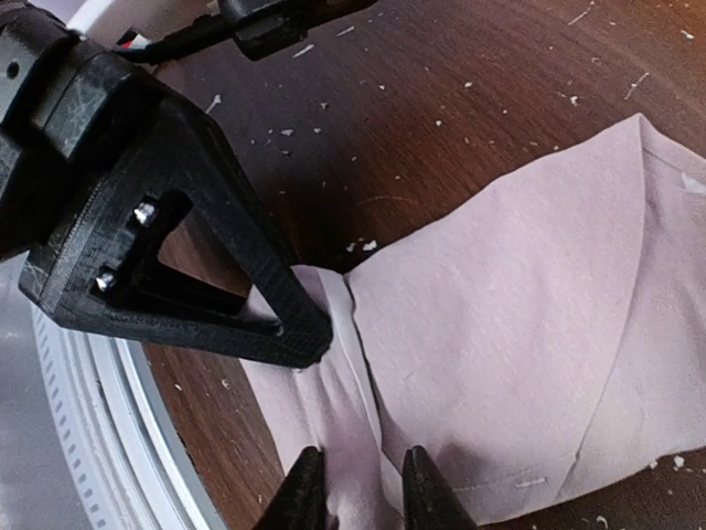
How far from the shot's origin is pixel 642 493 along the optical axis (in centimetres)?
7.7

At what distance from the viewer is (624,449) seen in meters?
0.079

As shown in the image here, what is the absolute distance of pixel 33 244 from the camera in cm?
7.0

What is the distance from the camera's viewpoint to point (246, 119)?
0.167 metres

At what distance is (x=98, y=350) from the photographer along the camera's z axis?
0.608 feet

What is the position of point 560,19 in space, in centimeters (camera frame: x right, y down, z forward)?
(8.2, -9.8, 11.5)

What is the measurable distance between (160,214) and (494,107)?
11.3cm

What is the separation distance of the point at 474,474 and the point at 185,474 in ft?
0.436

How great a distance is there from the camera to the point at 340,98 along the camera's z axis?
0.485 ft

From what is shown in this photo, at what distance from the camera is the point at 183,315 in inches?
3.74

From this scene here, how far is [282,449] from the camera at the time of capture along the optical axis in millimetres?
111

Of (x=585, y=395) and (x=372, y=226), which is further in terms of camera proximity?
(x=372, y=226)

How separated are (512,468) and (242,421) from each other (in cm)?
10.3

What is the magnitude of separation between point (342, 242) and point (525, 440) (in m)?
0.089

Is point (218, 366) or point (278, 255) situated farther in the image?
point (218, 366)

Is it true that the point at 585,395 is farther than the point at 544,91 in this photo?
No

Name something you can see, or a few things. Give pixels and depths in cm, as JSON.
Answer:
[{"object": "underwear", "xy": [519, 320], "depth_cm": 9.9}]

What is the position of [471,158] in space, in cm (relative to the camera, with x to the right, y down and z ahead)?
(3.9, -3.5, 12.1)
